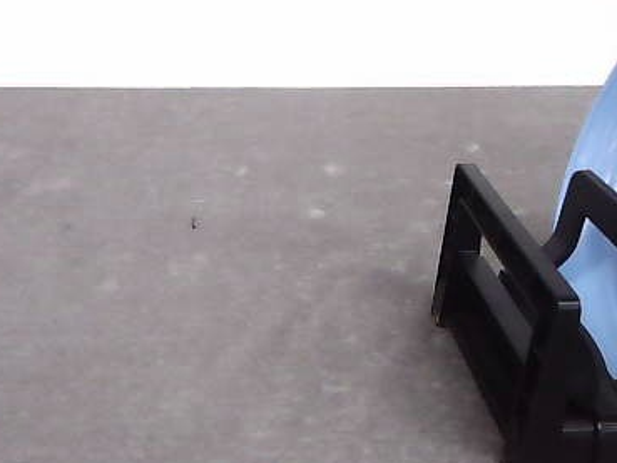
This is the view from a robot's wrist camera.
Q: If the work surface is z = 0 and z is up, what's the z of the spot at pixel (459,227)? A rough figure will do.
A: 52 mm
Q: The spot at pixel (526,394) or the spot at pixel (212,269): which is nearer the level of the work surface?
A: the spot at pixel (212,269)
